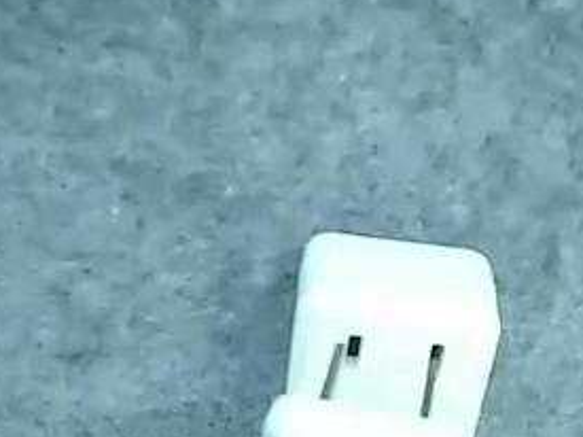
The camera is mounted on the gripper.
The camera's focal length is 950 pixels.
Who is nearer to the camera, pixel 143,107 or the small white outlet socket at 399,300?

The small white outlet socket at 399,300

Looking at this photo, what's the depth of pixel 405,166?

~14.8 cm

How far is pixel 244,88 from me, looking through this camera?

~14.6 cm

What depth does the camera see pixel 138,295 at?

~16.0 cm

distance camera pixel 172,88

~14.7 cm

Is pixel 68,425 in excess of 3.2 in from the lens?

Yep

